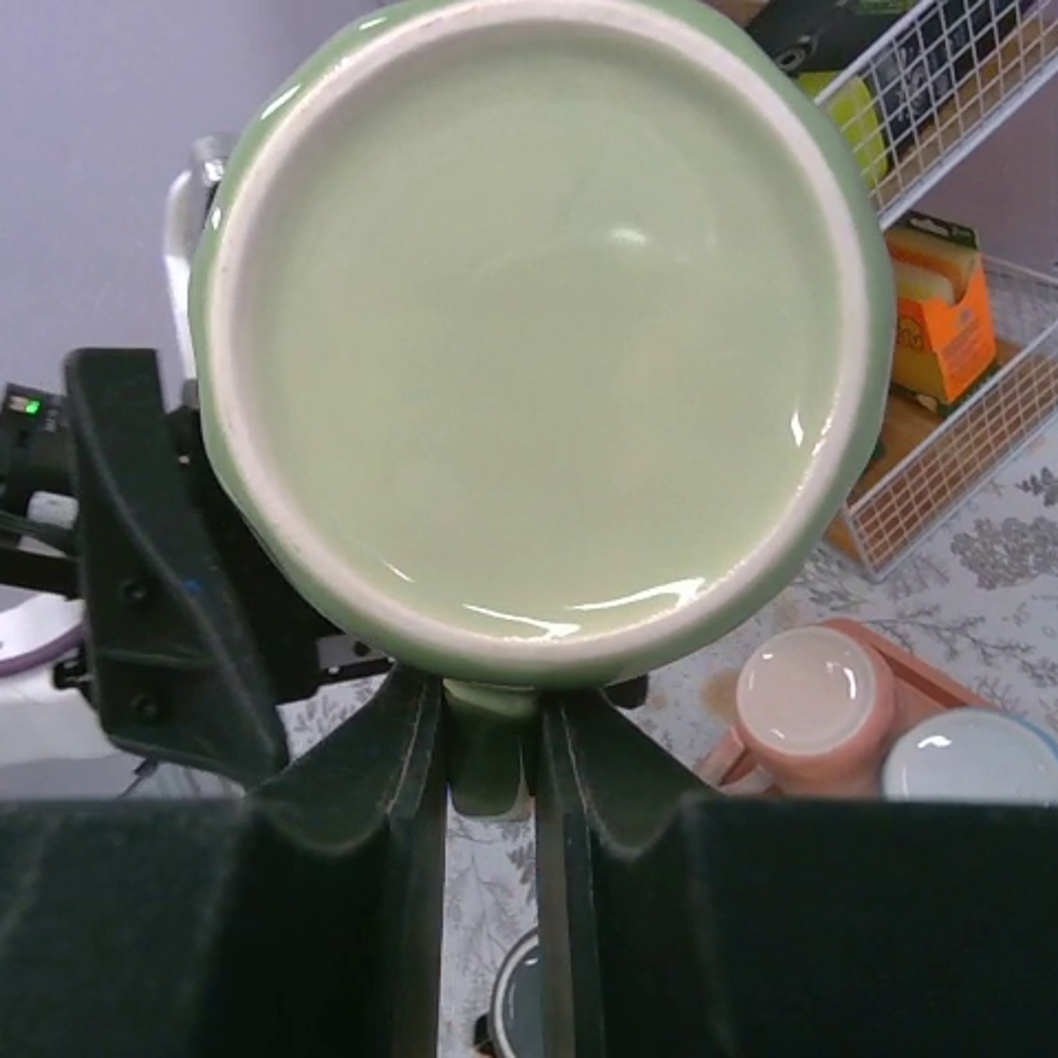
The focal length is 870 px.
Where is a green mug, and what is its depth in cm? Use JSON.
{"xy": [541, 303], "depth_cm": 9.4}
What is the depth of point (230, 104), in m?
0.652
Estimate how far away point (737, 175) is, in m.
0.090
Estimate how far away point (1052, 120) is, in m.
0.523
